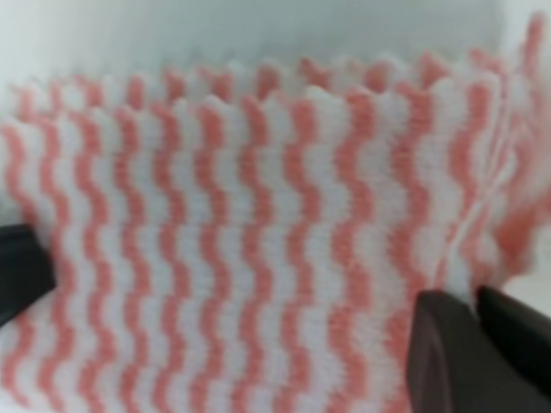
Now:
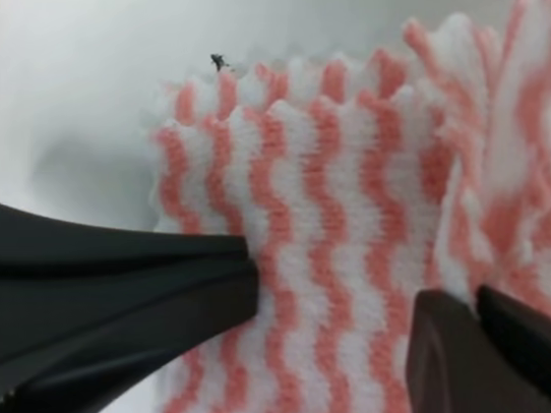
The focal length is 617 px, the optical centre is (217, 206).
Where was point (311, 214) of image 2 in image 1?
[121, 197]
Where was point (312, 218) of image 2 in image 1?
[122, 200]
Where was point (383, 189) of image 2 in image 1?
[170, 171]
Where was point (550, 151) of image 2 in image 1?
[269, 126]
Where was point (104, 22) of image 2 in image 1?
out of view
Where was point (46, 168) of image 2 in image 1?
out of view
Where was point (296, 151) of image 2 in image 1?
[107, 148]
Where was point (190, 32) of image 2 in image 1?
[25, 61]
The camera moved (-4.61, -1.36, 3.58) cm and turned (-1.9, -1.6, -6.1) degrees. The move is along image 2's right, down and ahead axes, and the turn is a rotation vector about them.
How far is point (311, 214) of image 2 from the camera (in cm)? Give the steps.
In image 1: (121, 197)
Lens distortion: small
Without the rotation = (121, 197) rotated by (1.9, 1.6, 6.1) degrees = (141, 167)
Parallax in x = 141 - 311 = -170 px
Pixels from centre = 141 - 217 = -76 px
Depth = (focal length * move right - pixels from centre * move ahead) / parallax = (617 * (-4.61) - (-76) * 3.58) / (-170) = (-2844.37 - (-272.08)) / (-170) = -2572.29 / (-170) = 15.1 cm
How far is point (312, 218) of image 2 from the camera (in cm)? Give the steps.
In image 1: (122, 200)
Lens distortion: small
Without the rotation = (122, 200) rotated by (1.9, 1.6, 6.1) degrees = (142, 170)
Parallax in x = 142 - 312 = -170 px
Pixels from centre = 142 - 217 = -75 px
Depth = (focal length * move right - pixels from centre * move ahead) / parallax = (617 * (-4.61) - (-75) * 3.58) / (-170) = (-2844.37 - (-268.5)) / (-170) = -2575.87 / (-170) = 15.2 cm
